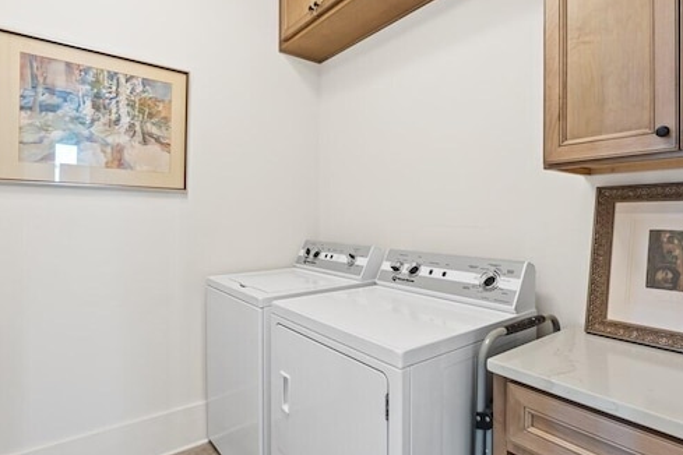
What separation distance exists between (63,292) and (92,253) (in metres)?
0.21

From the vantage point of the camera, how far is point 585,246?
1.44 metres

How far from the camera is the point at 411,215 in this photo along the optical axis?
2.04 m

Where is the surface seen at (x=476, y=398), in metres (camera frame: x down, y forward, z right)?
(0.51, 1.23, 0.41)

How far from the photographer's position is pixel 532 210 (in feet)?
5.19

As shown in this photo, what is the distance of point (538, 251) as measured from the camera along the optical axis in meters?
1.57

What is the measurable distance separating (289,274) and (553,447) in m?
1.52

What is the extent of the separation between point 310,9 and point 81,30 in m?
1.11

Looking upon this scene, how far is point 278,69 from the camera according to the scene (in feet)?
8.01

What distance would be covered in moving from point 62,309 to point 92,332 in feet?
0.58

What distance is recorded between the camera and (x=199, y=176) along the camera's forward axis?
215cm

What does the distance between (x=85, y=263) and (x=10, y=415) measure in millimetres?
687

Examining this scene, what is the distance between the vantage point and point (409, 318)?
1.37 metres

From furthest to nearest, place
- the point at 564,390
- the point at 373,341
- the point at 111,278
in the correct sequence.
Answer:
the point at 111,278 → the point at 373,341 → the point at 564,390

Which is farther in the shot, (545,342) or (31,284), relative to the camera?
(31,284)

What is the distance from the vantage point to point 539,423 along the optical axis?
3.37ft

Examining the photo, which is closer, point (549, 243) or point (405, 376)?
point (405, 376)

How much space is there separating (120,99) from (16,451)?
1615mm

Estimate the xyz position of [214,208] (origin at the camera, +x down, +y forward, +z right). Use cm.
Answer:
(-11, 221, -71)

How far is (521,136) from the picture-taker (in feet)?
5.25

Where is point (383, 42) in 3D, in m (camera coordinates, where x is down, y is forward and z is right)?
(-1.01, 2.17, 0.23)

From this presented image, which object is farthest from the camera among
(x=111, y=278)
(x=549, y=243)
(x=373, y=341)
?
(x=111, y=278)

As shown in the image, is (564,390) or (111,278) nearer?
(564,390)
